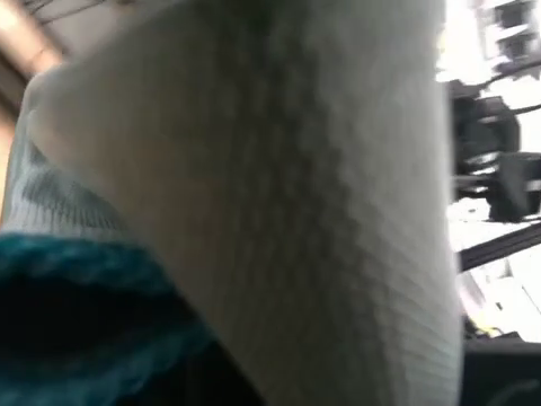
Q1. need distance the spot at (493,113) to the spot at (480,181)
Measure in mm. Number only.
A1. 75

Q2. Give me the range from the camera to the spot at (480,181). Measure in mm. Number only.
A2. 322

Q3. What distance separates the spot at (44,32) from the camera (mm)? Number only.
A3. 545

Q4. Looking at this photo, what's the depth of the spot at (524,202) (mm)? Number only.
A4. 308

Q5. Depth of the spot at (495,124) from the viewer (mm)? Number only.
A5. 342

